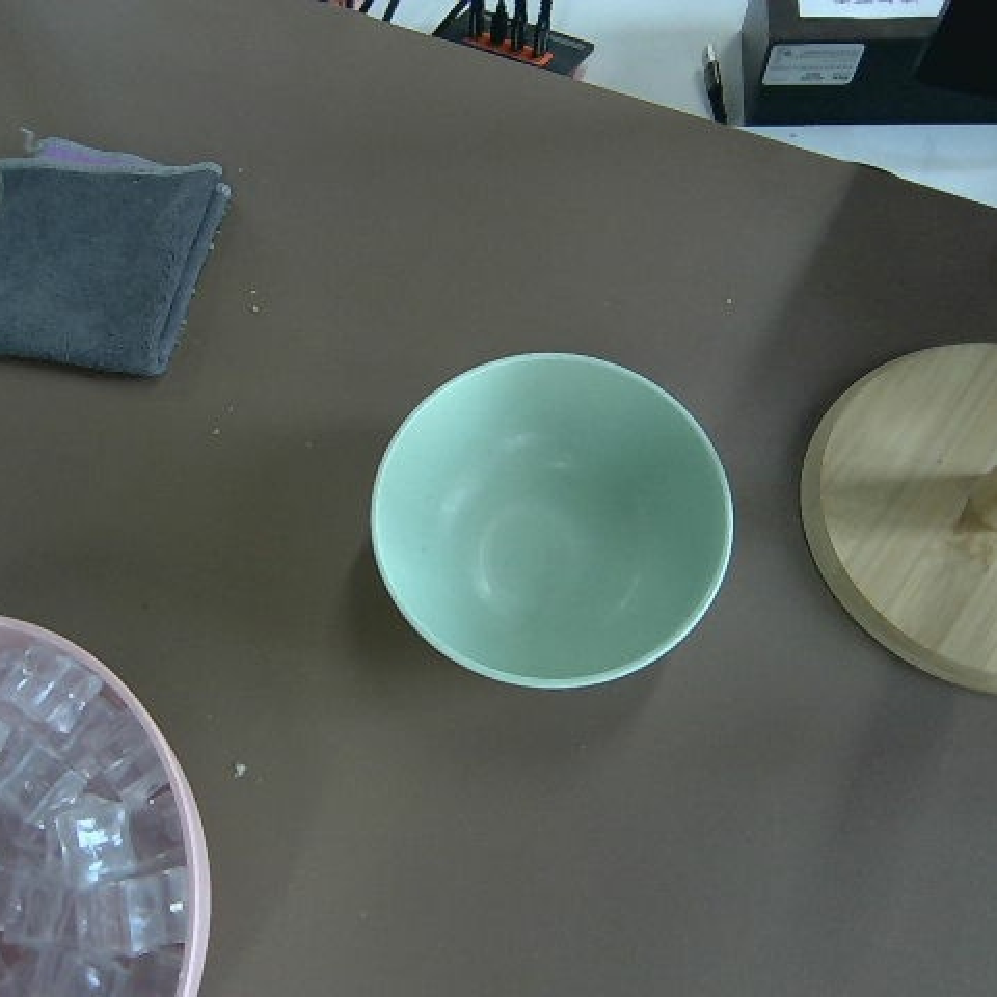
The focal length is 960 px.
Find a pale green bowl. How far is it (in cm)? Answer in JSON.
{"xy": [551, 520], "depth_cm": 40.9}
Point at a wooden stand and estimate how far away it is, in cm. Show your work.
Location: (925, 489)
Opposite edges: (927, 352), (927, 669)
Size in pixels = 669 − 352 = 317 px
True size ≈ 13.7 cm
Distance = focal length × true size ÷ size in pixels = 960 × 13.7 ÷ 317 = 41.5 cm
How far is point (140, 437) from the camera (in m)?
0.46
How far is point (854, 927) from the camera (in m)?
0.35
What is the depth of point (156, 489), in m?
0.45
